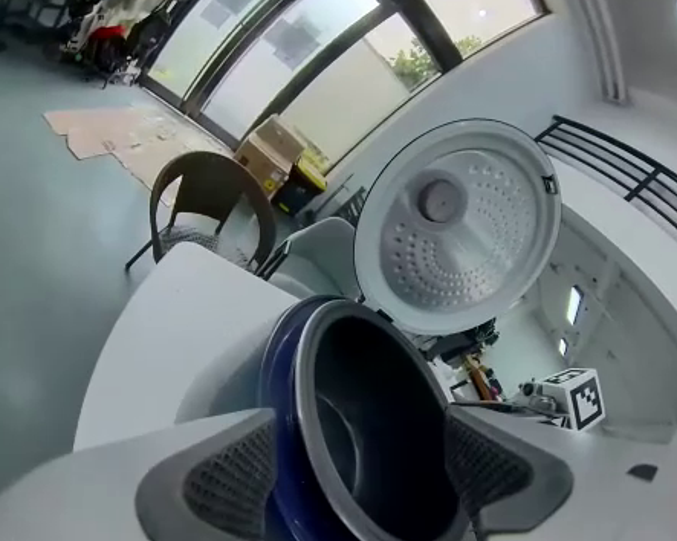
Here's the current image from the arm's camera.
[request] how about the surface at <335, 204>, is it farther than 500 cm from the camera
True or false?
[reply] False
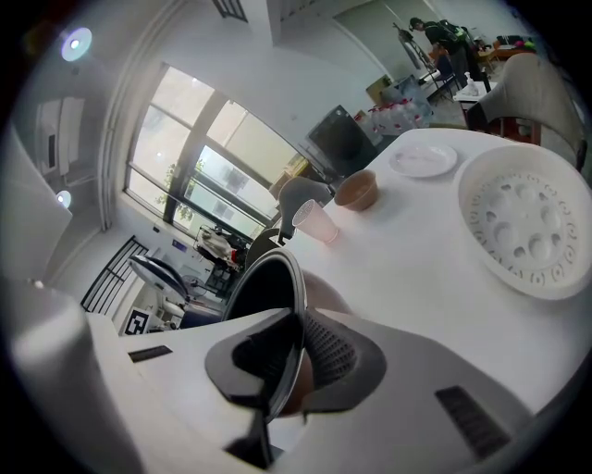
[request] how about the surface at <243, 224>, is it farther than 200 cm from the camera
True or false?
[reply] True
